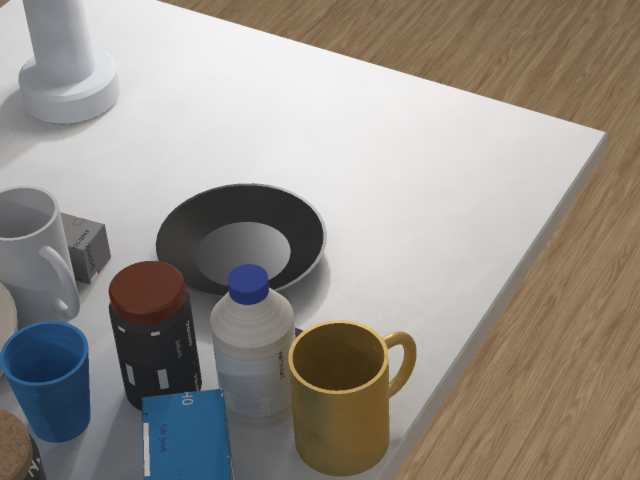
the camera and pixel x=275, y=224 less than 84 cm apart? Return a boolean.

false

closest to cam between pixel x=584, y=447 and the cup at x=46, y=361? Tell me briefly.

It looks like the cup at x=46, y=361 is nearer.

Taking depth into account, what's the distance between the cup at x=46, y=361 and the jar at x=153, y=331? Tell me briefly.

I get 11.3 cm.

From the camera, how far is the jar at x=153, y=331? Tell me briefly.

Depth: 103.4 cm.

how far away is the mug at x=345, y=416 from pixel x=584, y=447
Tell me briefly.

Roughly 93.3 cm in a straight line.

